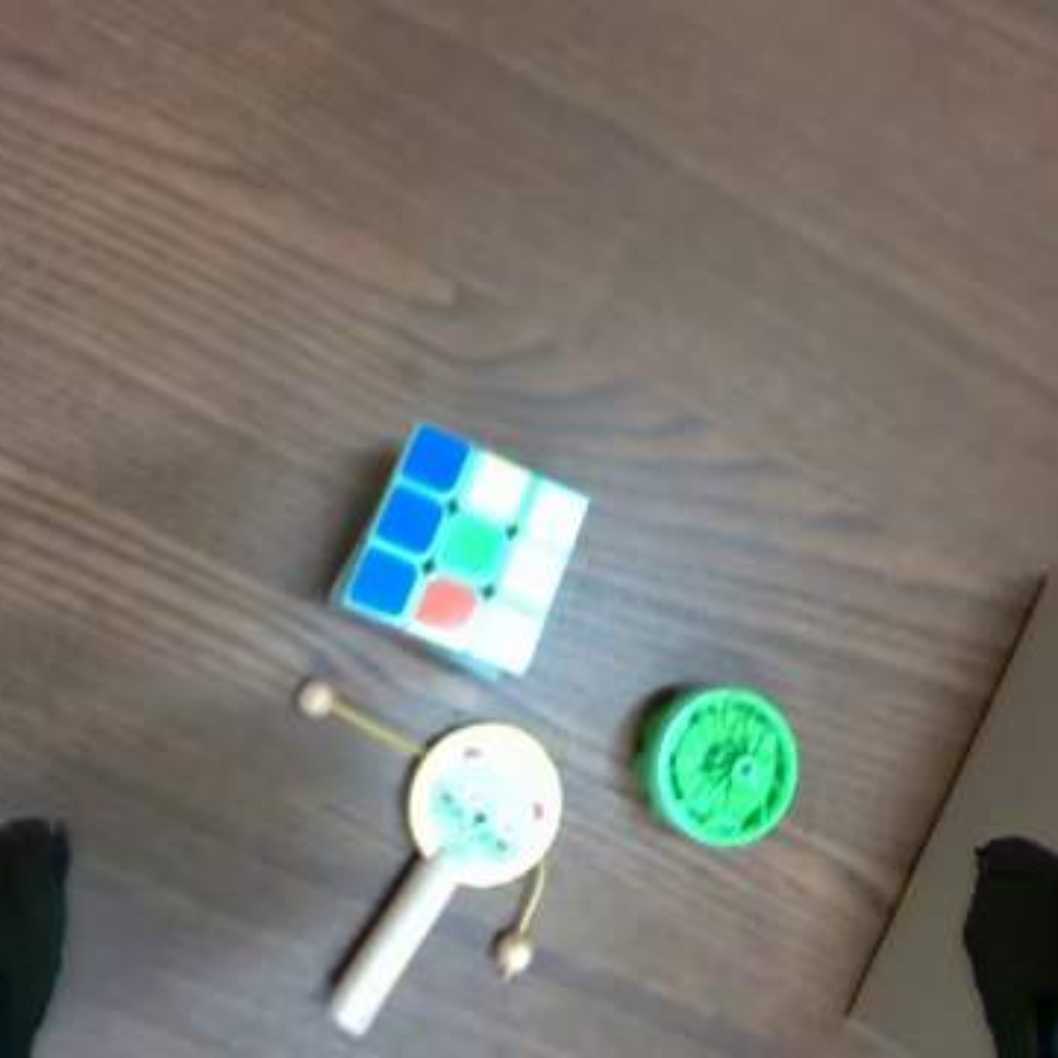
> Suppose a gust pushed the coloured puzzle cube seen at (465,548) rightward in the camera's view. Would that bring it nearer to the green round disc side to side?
yes
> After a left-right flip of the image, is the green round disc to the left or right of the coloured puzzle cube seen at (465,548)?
left
